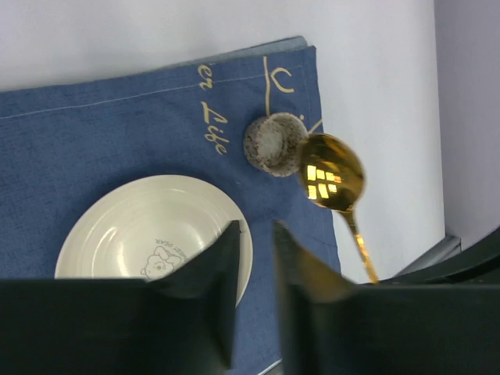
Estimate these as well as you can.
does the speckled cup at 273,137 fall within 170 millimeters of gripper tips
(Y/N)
N

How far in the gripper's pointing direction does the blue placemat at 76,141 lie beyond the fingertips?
0.126 meters

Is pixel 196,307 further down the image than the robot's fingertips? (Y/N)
Y

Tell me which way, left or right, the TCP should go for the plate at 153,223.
Left

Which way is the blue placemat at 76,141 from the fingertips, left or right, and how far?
0.163 meters left

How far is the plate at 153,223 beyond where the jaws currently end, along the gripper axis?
0.096 meters

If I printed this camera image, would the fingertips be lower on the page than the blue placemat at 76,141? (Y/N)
Y

